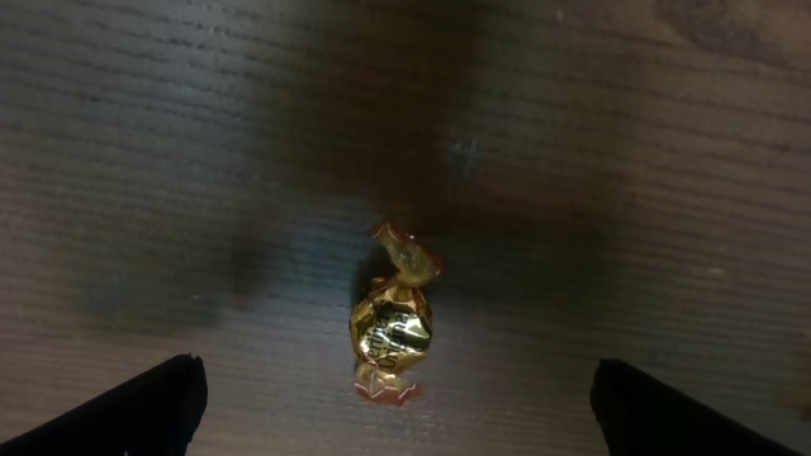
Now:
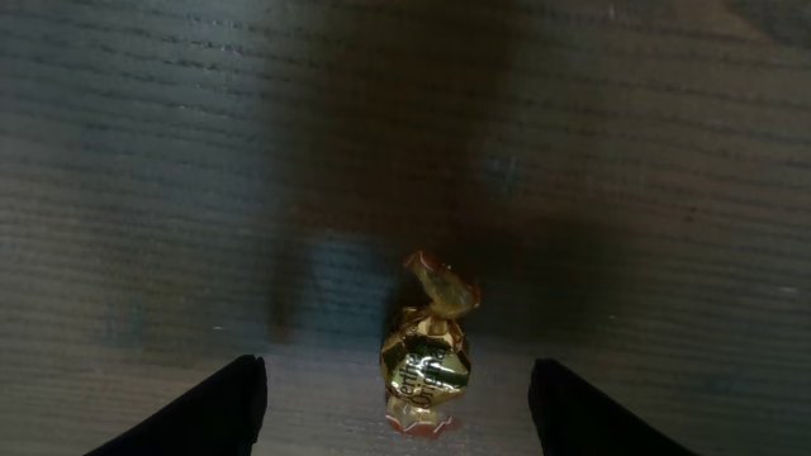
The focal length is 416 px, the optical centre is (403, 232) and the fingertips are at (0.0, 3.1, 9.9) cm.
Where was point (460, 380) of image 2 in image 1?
[422, 344]
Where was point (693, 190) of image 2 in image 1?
[633, 177]
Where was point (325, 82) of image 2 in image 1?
[305, 66]
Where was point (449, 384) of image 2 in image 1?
[412, 347]
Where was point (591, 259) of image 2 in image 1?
[543, 237]
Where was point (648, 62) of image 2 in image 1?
[591, 61]
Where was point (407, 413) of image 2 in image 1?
[374, 380]
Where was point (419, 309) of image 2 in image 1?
[387, 279]
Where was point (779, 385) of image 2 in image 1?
[710, 359]
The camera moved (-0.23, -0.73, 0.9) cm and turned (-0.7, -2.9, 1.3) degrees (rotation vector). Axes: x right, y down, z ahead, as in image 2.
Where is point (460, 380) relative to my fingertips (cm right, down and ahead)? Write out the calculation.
Match in image 1: (422, 344)
Lens distortion: small
With the camera's turn undone = (422, 344) rotated by (0.7, 2.9, -1.3) degrees = (446, 338)
Parallax in y = 338 - 380 = -42 px
Pixels from centre = 338 - 232 = 106 px
Depth = (focal length * move down - pixels from centre * move ahead) / parallax = (416 * (-0.73) - 106 * 0.9) / (-42) = (-303.68 - 95.4) / (-42) = -399.08 / (-42) = 9.5 cm
Right of the camera = (x - centre x) * depth / focal length = (460 - 403) * 9.5 / 416 = 1.3 cm
Down from the camera = (y - centre y) * depth / focal length = (380 - 232) * 9.5 / 416 = 3.4 cm
From the fingertips = (right, down, depth) - fingertips = (1.3, 3.4, 9.5) - (0.0, 3.1, 9.9) = (1.3, 0.3, -0.4) cm
Would closing now pinch that exact spot? yes
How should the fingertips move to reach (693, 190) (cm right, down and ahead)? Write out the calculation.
Match in image 1: (633, 177)
Lens distortion: small
With the camera's turn undone = (633, 177) rotated by (0.7, 2.9, -1.3) degrees = (660, 164)
Parallax in x = 660 - 693 = -33 px
Pixels from centre = 660 - 403 = 257 px
Depth = (focal length * move right - pixels from centre * move ahead) / parallax = (416 * (-0.23) - 257 * 0.9) / (-33) = (-95.68 - 231.3) / (-33) = -326.98 / (-33) = 9.9 cm
Right of the camera = (x - centre x) * depth / focal length = (693 - 403) * 9.9 / 416 = 6.9 cm
Down from the camera = (y - centre y) * depth / focal length = (190 - 232) * 9.9 / 416 = -1.0 cm
From the fingertips = (right, down, depth) - fingertips = (6.9, -1.0, 9.9) - (0.0, 3.1, 9.9) = (6.9, -4.1, 0.0) cm
Would closing now pinch that exact spot? no
